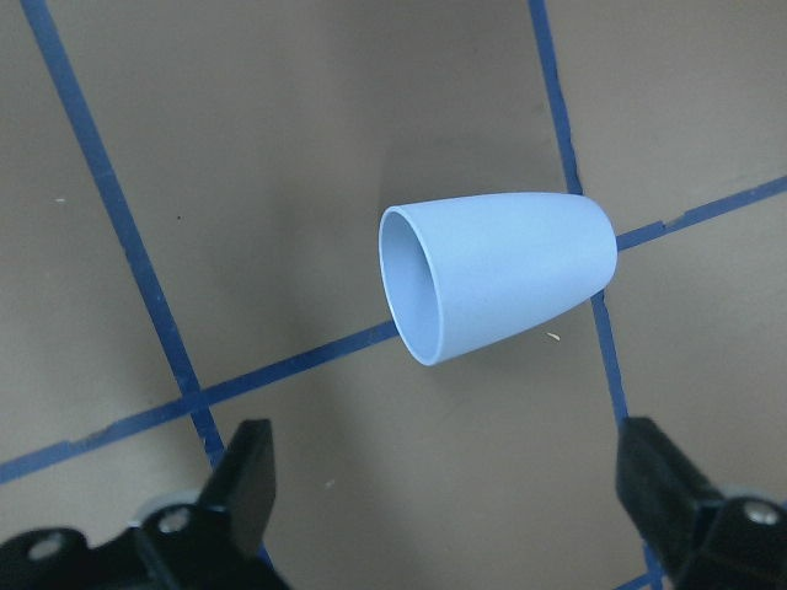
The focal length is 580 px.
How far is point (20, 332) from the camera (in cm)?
27.5
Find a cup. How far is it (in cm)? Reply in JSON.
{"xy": [482, 267], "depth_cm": 25.0}
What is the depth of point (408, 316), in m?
0.302
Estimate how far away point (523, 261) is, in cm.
25.9
